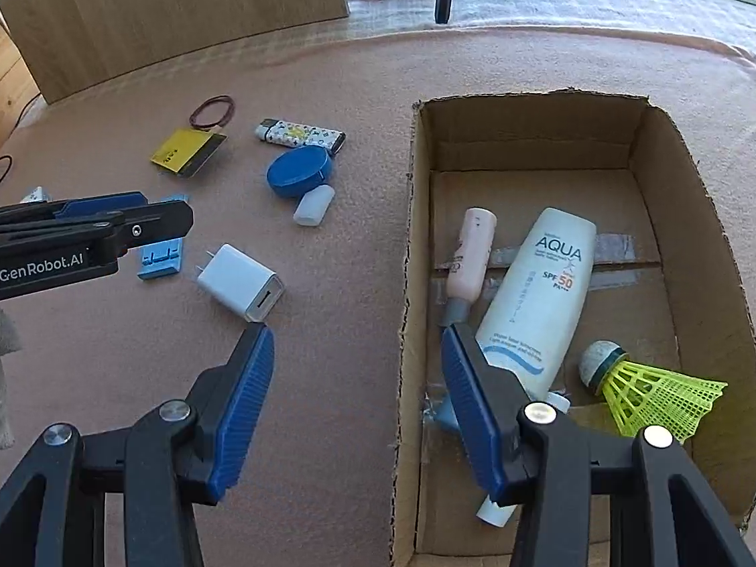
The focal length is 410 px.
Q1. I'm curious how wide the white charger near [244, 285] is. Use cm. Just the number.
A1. 3.4

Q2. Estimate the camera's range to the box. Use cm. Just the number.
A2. 25.2

